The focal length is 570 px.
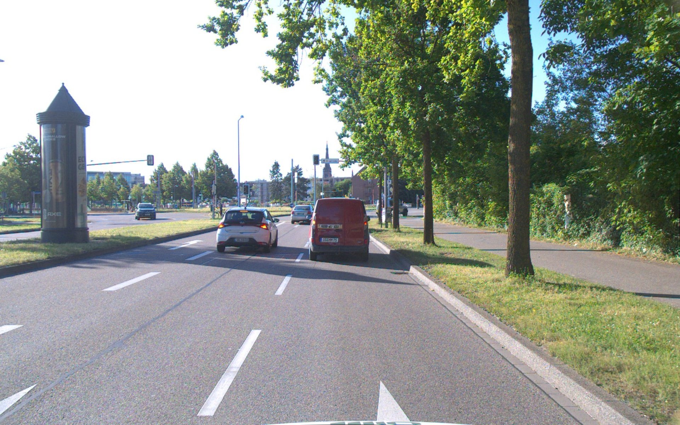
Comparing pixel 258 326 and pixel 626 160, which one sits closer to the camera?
pixel 258 326

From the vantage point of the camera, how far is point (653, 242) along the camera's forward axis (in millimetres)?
14403

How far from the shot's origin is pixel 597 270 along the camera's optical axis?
41.9 feet

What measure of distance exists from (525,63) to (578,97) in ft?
19.8

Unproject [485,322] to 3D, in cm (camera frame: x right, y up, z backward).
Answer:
(187, -146, -768)

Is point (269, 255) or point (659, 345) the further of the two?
point (269, 255)

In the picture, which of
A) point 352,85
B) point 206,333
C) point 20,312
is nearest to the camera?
point 206,333

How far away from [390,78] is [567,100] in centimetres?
538

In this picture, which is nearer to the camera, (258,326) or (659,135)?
(258,326)

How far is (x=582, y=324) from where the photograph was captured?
6786 mm

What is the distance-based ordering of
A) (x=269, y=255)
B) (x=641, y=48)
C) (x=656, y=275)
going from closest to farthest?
1. (x=641, y=48)
2. (x=656, y=275)
3. (x=269, y=255)

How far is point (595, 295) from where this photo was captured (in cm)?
921

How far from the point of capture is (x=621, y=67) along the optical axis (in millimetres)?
16088

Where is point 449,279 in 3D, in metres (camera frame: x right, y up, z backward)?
(2.02, -1.31, -11.10)

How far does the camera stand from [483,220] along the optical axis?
31.4 m

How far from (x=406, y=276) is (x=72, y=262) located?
900cm

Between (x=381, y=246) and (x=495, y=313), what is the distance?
15344 mm

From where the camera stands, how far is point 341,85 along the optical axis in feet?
100

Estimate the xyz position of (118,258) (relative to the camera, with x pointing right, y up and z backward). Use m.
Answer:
(-6.53, -1.36, -16.43)

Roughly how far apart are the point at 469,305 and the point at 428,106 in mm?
14240

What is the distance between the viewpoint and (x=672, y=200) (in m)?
14.4

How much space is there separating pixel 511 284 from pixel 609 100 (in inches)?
259

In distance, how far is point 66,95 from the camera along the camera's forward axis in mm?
20097
